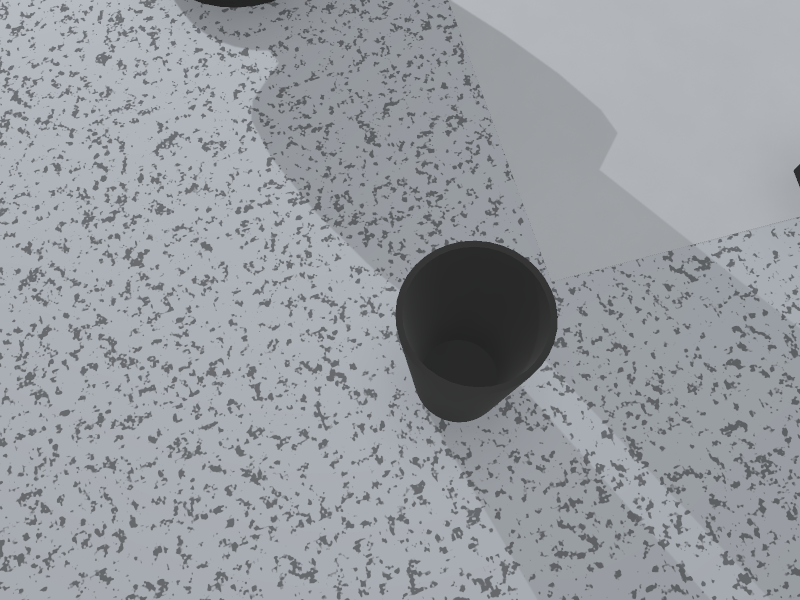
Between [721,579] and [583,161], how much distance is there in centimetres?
24.7

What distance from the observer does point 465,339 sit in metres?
0.450

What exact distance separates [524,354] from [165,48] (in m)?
0.314

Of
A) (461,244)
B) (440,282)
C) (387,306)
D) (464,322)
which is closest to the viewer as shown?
(461,244)

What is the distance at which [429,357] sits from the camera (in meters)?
0.448

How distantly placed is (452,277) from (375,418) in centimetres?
10.3

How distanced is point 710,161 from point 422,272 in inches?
9.37

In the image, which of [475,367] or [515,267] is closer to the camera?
[515,267]

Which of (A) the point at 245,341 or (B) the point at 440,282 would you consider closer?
(B) the point at 440,282

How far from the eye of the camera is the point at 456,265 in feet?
1.217

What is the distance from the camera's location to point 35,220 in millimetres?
480

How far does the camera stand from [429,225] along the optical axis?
1.575 feet

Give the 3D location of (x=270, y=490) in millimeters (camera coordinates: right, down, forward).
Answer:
(-68, 100, 427)

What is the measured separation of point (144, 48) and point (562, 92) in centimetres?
26.9

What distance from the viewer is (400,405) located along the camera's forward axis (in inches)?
17.43

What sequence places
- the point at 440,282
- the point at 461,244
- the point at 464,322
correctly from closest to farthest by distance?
the point at 461,244, the point at 440,282, the point at 464,322

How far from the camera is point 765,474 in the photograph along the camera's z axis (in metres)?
0.431

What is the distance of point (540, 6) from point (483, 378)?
0.847 feet

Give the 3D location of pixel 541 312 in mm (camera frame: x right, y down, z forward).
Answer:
(63, 6, 359)

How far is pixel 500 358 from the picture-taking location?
0.434 meters

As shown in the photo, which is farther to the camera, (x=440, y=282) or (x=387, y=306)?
(x=387, y=306)

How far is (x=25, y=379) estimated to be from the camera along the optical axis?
0.447m

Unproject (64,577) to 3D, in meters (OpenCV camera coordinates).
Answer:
(-0.170, 0.141, 0.411)
